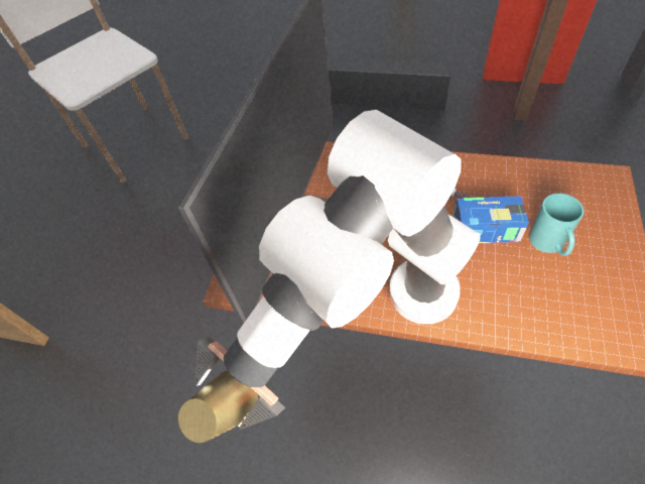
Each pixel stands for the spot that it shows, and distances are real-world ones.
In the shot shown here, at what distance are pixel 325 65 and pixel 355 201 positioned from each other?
59.0 cm

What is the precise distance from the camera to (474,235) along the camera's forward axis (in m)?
0.736

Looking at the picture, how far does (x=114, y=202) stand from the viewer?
2.158 m

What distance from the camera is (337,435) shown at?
148.0 centimetres

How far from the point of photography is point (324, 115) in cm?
104.3

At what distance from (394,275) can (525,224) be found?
289 millimetres

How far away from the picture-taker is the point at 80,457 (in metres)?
1.510

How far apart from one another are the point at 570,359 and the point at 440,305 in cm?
24.9

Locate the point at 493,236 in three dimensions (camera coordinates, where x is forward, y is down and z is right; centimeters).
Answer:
(97.8, -1.2, 36.3)

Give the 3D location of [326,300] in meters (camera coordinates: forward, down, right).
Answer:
(0.463, 0.059, 0.004)

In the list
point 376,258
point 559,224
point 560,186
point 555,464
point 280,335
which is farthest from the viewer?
point 555,464

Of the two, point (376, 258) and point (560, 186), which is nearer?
point (376, 258)

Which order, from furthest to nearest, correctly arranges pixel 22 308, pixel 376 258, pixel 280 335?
pixel 22 308 → pixel 280 335 → pixel 376 258

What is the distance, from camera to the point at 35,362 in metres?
1.720

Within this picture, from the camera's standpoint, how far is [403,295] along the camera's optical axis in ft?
2.967

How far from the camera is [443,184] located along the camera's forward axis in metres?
0.513

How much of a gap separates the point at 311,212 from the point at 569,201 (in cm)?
67.0

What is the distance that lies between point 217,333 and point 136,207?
0.795 metres

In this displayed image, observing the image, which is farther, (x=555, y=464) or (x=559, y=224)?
(x=555, y=464)

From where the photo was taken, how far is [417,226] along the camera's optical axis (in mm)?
531

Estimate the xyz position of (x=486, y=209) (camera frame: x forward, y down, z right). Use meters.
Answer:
(0.964, -0.069, 0.343)

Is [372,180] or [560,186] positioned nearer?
[372,180]

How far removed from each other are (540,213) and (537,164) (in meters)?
0.242
